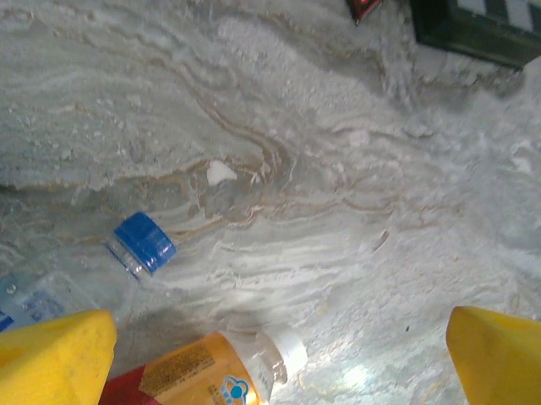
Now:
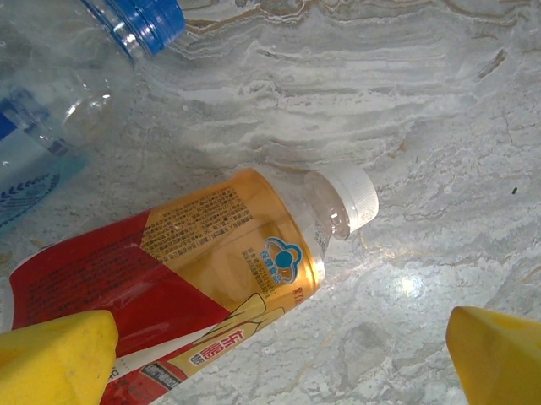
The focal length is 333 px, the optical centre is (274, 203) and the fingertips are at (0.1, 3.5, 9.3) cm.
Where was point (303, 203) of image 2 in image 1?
[253, 355]
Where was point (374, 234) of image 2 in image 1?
[310, 376]
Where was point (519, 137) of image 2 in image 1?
[405, 289]
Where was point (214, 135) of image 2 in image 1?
[189, 313]
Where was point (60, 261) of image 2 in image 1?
out of view
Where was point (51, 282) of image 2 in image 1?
out of view
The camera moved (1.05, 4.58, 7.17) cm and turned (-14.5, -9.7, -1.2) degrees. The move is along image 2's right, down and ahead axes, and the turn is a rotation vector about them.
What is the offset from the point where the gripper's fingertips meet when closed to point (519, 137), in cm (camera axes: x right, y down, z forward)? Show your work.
Match in image 1: (405, 289)
Lens distortion: small
With the camera's turn undone = (405, 289) rotated by (14.5, 9.7, 1.2) degrees = (468, 210)
Disparity in y = 210 - 137 = 73 px
Pixels from centre = 210 - 203 = 7 px
Depth = (focal length × move down - pixels from centre × move ahead) / disparity = (333 × 4.58 - 7 × 7.17) / 73 = (1525.14 - 50.19) / 73 = 1474.95 / 73 = 20.2 cm
Right of the camera ≈ 15.1 cm
Down from the camera ≈ -4.0 cm
Offset = (right, down, depth) - fingertips = (15.1, -4.0, 20.2) - (0.1, 3.5, 9.3) = (15.0, -7.5, 10.9) cm
Between the fingers? no
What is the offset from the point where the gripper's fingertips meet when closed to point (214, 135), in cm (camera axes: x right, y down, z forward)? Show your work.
Match in image 1: (189, 313)
Lens distortion: small
With the camera's turn undone = (189, 313) rotated by (14.5, 9.7, 1.2) degrees = (249, 222)
Disparity in y = 222 - 135 = 87 px
Pixels from centre = 222 - 203 = 19 px
Depth = (focal length × move down - pixels from centre × move ahead) / disparity = (333 × 4.58 - 19 × 7.17) / 87 = (1525.14 - 136.23) / 87 = 1388.91 / 87 = 16.0 cm
Right of the camera = (x - centre x) × depth / focal length = (214 - 274) × 16.0 / 333 = -2.9 cm
Down from the camera = (y - centre y) × depth / focal length = (135 - 203) × 16.0 / 333 = -3.3 cm
Offset = (right, down, depth) - fingertips = (-2.9, -3.3, 16.0) - (0.1, 3.5, 9.3) = (-3.0, -6.8, 6.7) cm
Between the fingers? no
